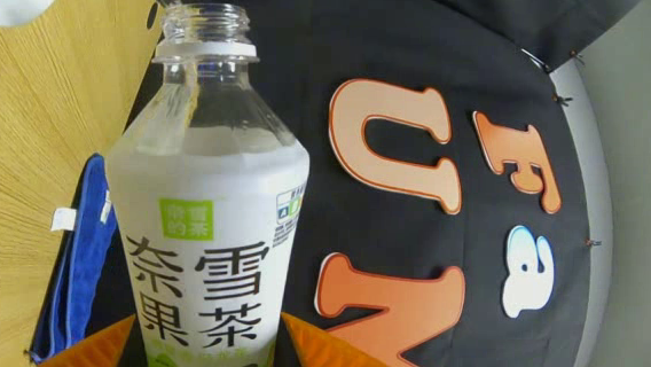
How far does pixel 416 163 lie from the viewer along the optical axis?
69.3 centimetres

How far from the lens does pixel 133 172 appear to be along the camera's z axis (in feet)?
0.242

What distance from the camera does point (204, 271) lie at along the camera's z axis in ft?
0.276

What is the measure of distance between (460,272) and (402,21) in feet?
1.962

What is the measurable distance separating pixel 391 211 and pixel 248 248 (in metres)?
0.571

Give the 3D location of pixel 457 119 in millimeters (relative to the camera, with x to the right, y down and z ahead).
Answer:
(299, -146, 764)

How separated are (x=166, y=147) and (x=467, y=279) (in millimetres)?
729

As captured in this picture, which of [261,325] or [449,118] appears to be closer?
[261,325]

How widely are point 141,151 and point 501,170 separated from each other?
2.850 ft

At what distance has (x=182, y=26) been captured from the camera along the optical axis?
0.079 metres

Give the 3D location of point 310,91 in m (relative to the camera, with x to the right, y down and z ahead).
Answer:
(-0.023, -0.187, 0.647)

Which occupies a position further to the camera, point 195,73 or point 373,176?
point 373,176

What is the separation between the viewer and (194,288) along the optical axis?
0.086 metres

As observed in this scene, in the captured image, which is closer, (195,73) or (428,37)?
(195,73)

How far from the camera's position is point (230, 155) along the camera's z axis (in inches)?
3.05

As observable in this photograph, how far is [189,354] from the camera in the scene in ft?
0.317

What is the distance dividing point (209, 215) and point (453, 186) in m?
0.699

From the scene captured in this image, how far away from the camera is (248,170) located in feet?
0.256

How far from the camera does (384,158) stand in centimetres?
66.5

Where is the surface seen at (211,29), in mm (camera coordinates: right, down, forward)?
(-26, -43, 79)
